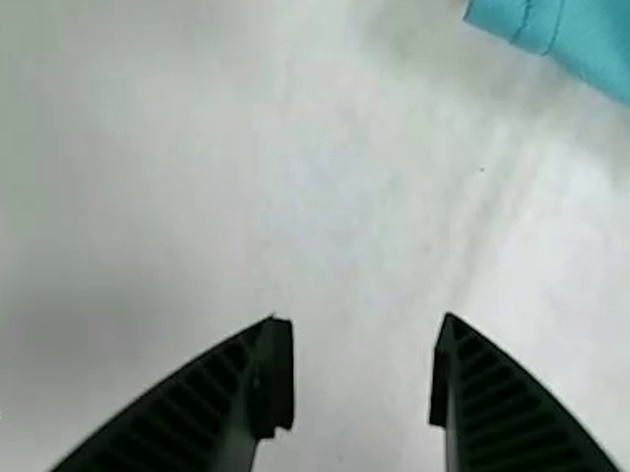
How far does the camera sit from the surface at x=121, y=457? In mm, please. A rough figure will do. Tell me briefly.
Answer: The depth at the surface at x=121, y=457 is 94 millimetres.
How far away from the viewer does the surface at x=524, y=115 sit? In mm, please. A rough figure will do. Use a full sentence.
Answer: The surface at x=524, y=115 lies at roughly 187 millimetres from the camera.
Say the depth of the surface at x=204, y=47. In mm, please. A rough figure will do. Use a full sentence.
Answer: The surface at x=204, y=47 lies at roughly 189 millimetres from the camera.
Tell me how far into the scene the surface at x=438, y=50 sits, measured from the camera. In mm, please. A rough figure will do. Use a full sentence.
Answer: The surface at x=438, y=50 appears at a camera distance of 184 millimetres.
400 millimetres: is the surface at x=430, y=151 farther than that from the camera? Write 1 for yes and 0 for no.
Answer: 0
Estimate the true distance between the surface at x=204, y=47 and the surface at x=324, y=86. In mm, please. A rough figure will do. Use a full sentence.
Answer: The Euclidean distance from the surface at x=204, y=47 to the surface at x=324, y=86 measures 32 millimetres.
